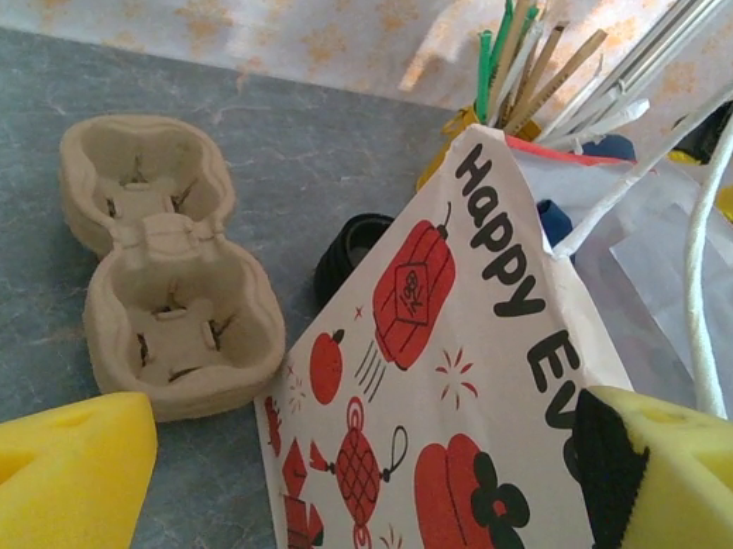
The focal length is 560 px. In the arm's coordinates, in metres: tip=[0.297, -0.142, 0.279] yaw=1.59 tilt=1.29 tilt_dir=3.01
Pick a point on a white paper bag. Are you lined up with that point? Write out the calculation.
White paper bag: pixel (415, 415)
Going straight down, the gripper lands: below the picture
Gap right in the picture ≈ 0.068 m
Gap up in the picture ≈ 0.053 m
Picture right, in the arm's axes = (cos(yaw), sin(yaw)) = (cos(1.59), sin(1.59)) = (-0.019, 1.000)
Picture up, in the arm's axes = (-sin(yaw), cos(yaw)) = (-1.000, -0.019)
Move = gap right × picture right + gap up × picture up = 0.068 × (-0.019, 1.000) + 0.053 × (-1.000, -0.019) = (-0.054, 0.067) m
Target = tip + move = (0.297, -0.142) + (-0.054, 0.067) = (0.243, -0.075) m
Distance to move = √((-0.054)² + 0.067²) = 0.086 m
Lined up (within 0.02 m)? 0.086 ≥ 0.02, so no
